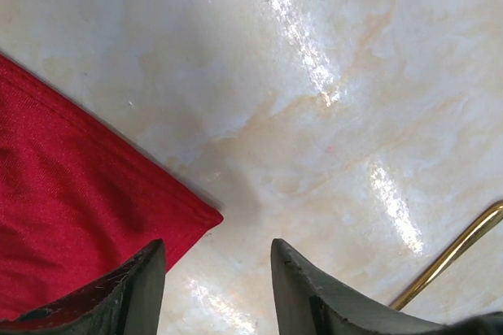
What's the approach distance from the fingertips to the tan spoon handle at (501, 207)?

About 2.7cm

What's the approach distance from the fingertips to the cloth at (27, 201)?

About 1.1cm

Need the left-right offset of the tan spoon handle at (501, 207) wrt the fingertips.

Right: 14.1cm

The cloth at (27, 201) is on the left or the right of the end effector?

Left

